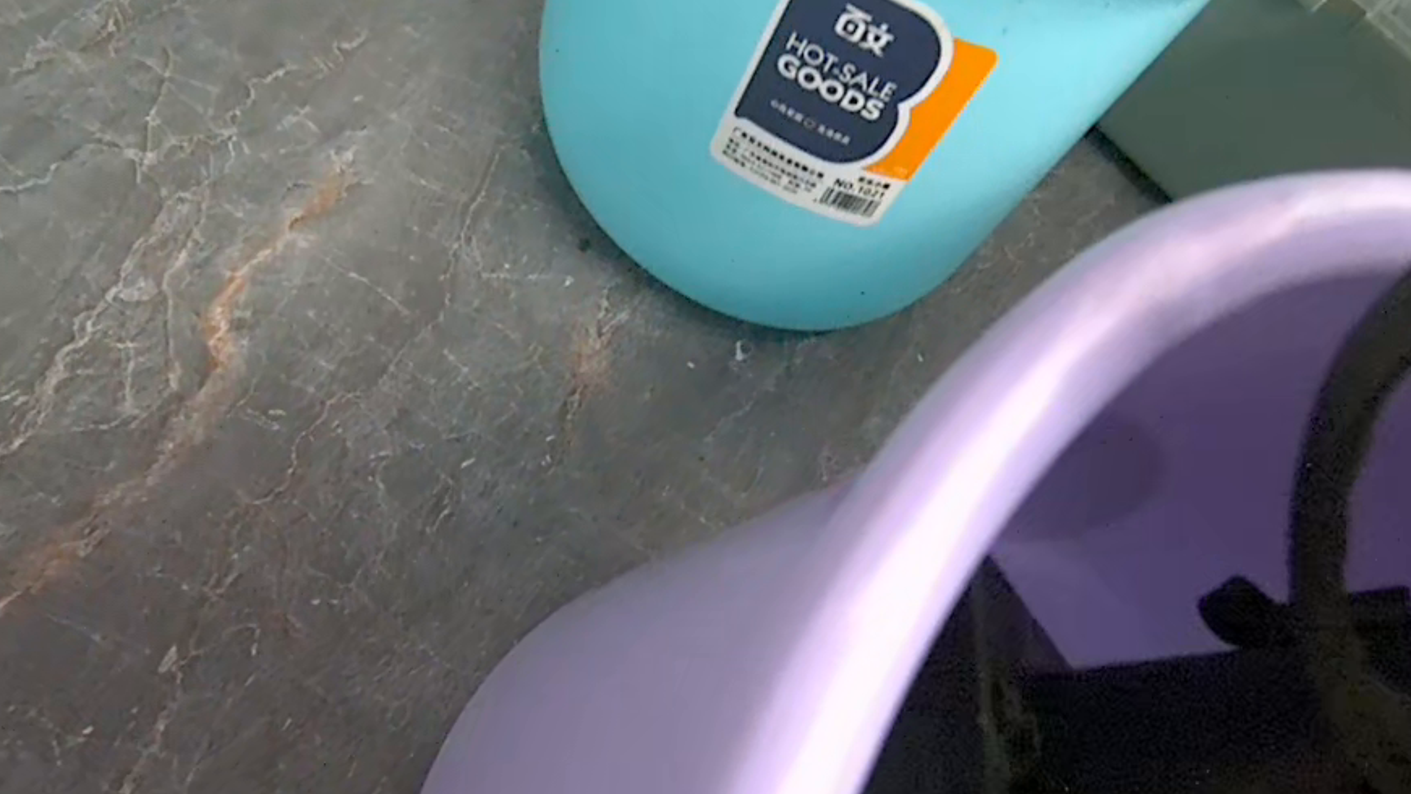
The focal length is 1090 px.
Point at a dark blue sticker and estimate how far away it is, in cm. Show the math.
Pixel: (852, 51)
Edge pixels: (770, 36), (906, 104)
Apparent size = sqrt((906 - 770)^2 + (104 - 36)^2) = 152 px
Actual size ≈ 3.8 cm
Distance from the camera = focal length * actual size / apparent size = 1090 * 3.8 / 152 = 27.2 cm
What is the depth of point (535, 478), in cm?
33.0
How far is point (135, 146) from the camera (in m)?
0.341
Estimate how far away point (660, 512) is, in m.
0.338
